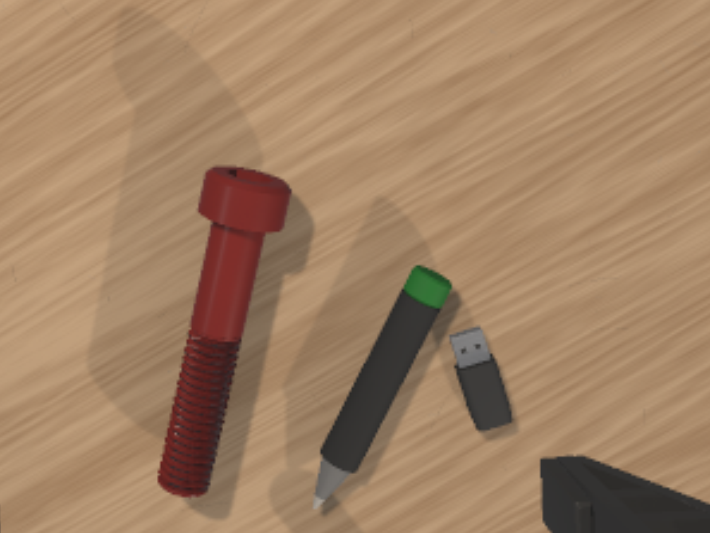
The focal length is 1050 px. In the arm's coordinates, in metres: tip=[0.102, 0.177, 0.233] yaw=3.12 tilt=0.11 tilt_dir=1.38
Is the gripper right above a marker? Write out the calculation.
Marker: at (381, 378)
Spot straight below the gripper: (265, 209)
Gap right in the image ≈ 0.038 m
Gap up in the image ≈ -0.067 m
Image right, in the arm's axes = (cos(yaw), sin(yaw)) = (cos(3.12), sin(3.12)) = (-1.000, 0.022)
Image up, in the arm's axes = (-sin(yaw), cos(yaw)) = (-0.022, -1.000)
Move = gap right · image right + gap up · image up = 0.038 · (-1.000, 0.022) + (-0.067) · (-0.022, -1.000) = (-0.037, 0.068) m
Target = tip + move = (0.102, 0.177) + (-0.037, 0.068) = (0.065, 0.245) m
Distance to move = √((-0.037)² + 0.068²) = 0.077 m
Lined up (within 0.02 m)? 0.077 ≥ 0.02, so no
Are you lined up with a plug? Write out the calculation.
Plug: at (481, 381)
Spot straight below the gripper: (265, 209)
Gap right in the image ≈ 0.076 m
Gap up in the image ≈ -0.072 m
Image right, in the arm's axes = (cos(yaw), sin(yaw)) = (cos(3.12), sin(3.12)) = (-1.000, 0.022)
Image up, in the arm's axes = (-sin(yaw), cos(yaw)) = (-0.022, -1.000)
Move = gap right · image right + gap up · image up = 0.076 · (-1.000, 0.022) + (-0.072) · (-0.022, -1.000) = (-0.074, 0.074) m
Target = tip + move = (0.102, 0.177) + (-0.074, 0.074) = (0.028, 0.251) m
Distance to move = √((-0.074)² + 0.074²) = 0.105 m
Lined up (within 0.02 m)? 0.105 ≥ 0.02, so no
